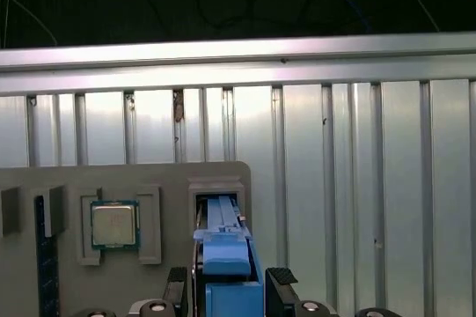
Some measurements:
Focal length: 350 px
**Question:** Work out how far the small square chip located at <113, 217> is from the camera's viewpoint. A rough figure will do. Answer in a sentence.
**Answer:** The camera is separated from the small square chip located at <113, 217> by 10 in.

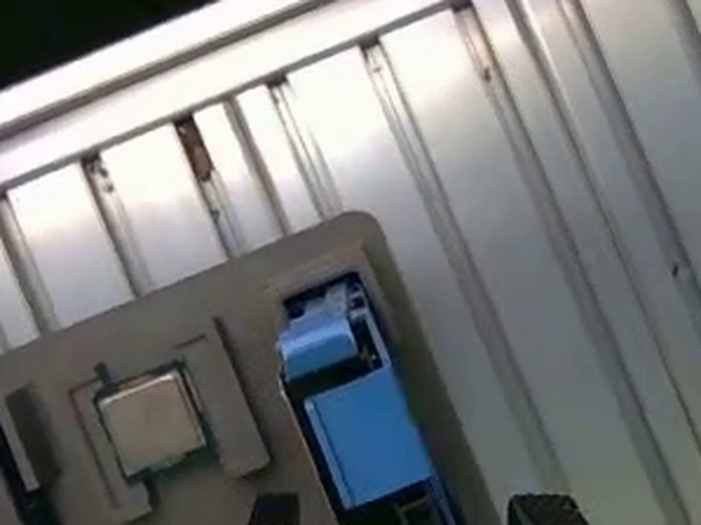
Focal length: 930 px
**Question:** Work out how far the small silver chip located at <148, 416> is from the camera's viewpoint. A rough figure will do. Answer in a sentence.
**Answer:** The camera is separated from the small silver chip located at <148, 416> by 13 in.

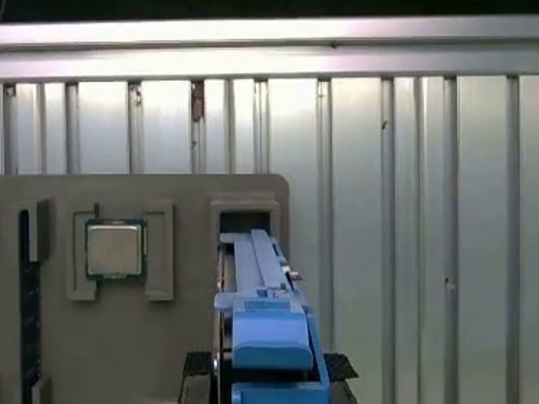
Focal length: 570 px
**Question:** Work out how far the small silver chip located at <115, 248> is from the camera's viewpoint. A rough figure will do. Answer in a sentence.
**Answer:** The camera is separated from the small silver chip located at <115, 248> by 13 in.

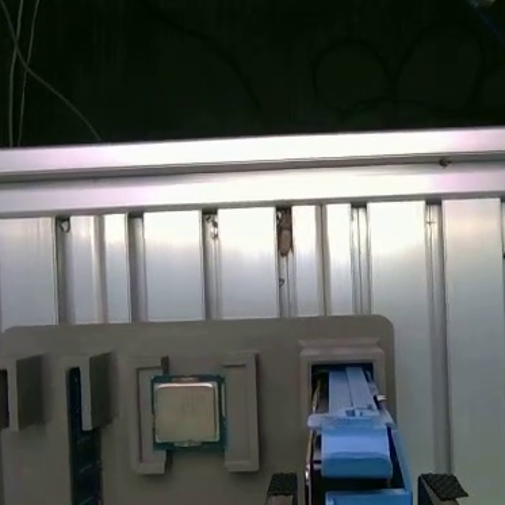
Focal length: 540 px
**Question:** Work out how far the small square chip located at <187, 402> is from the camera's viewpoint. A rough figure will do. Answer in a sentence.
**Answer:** The camera is separated from the small square chip located at <187, 402> by 10 in.

